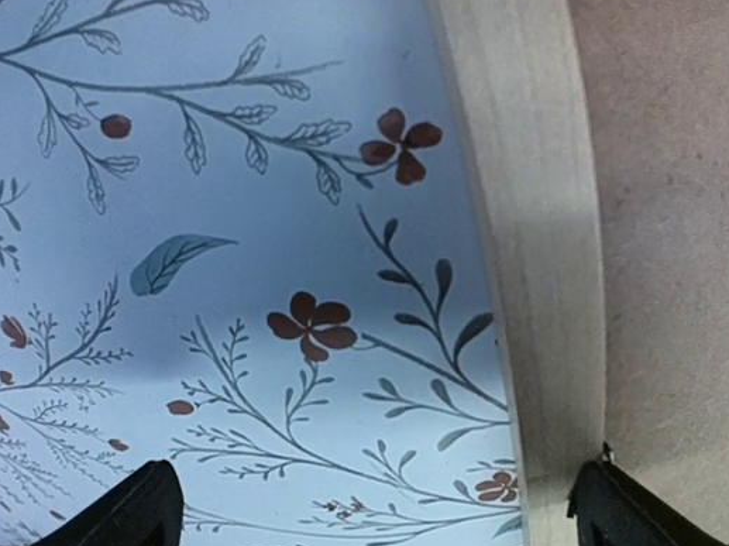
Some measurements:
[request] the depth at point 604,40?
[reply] Approximately 0.063 metres.
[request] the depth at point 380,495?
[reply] Approximately 0.136 metres.
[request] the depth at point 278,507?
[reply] Approximately 0.143 metres.
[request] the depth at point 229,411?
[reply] Approximately 0.125 metres.
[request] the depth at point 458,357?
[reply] Approximately 0.111 metres.
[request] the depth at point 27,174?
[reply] Approximately 0.099 metres.
